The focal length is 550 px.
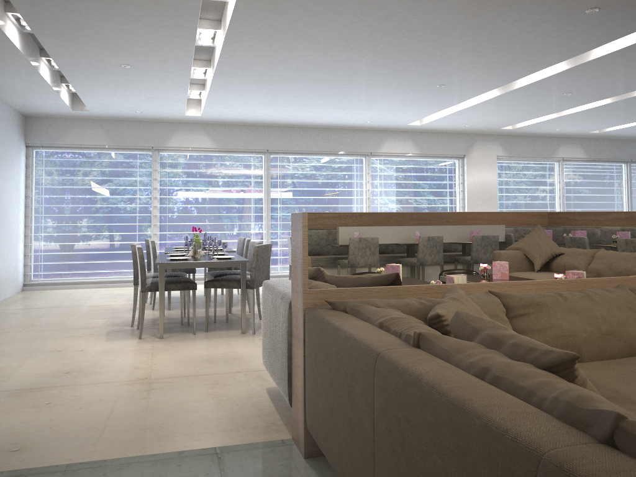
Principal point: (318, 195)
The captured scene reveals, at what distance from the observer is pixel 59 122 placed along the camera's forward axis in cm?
804

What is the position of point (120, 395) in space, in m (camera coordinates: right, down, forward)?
(-1.11, 1.12, 3.08)

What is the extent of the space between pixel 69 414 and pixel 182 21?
2830 millimetres

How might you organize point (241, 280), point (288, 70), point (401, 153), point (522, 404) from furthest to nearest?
point (401, 153) → point (288, 70) → point (241, 280) → point (522, 404)

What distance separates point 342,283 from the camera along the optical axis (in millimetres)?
2325

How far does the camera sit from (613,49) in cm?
503

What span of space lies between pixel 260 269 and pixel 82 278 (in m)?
4.45

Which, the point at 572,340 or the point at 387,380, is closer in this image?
the point at 387,380

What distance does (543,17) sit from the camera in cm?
417

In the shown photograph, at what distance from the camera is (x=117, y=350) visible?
13.6 ft

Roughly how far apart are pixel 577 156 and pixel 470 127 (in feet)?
8.93

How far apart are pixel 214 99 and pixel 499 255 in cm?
507

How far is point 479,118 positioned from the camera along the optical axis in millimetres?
8379

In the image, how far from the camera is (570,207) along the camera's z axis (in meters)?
10.5

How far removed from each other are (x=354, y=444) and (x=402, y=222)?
104cm

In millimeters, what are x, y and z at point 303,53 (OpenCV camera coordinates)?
(-134, -1297, 5033)

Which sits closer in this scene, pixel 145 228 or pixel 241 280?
pixel 241 280

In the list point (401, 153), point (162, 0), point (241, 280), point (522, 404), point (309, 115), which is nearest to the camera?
point (522, 404)

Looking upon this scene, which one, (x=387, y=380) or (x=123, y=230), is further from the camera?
(x=123, y=230)

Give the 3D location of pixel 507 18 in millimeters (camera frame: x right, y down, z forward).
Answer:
(1445, -1347, 4195)

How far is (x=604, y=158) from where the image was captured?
10592mm

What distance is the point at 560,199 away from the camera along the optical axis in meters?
10.4

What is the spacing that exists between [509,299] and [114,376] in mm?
2485
